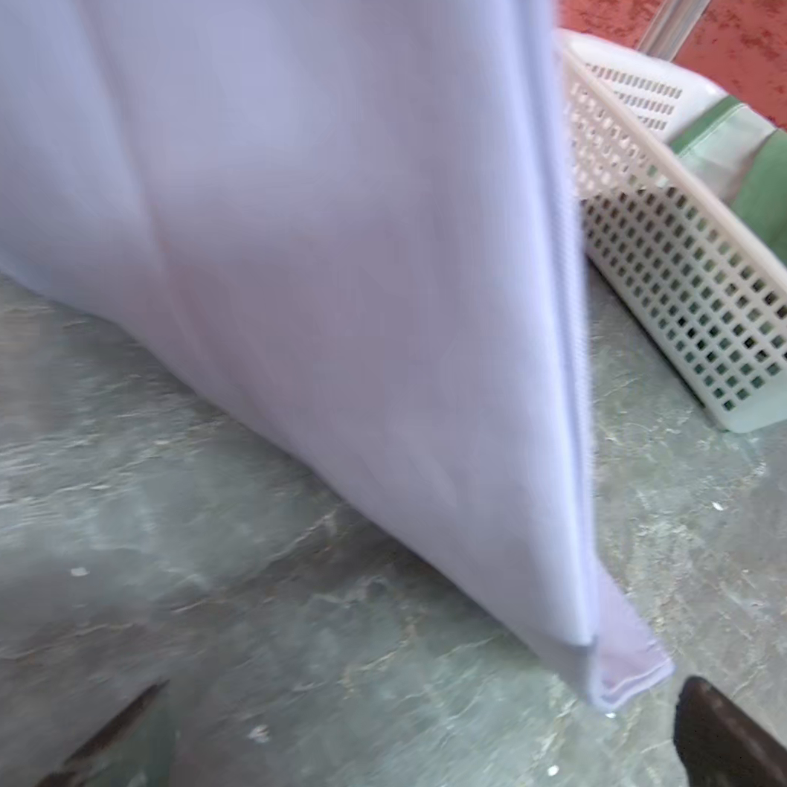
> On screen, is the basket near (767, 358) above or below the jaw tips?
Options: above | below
above
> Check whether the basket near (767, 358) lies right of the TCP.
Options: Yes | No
Yes
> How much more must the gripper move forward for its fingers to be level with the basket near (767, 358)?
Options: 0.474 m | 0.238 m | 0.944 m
0.238 m
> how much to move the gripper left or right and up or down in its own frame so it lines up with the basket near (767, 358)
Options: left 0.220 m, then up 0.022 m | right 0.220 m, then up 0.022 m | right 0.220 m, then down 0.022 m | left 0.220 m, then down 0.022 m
right 0.220 m, then down 0.022 m
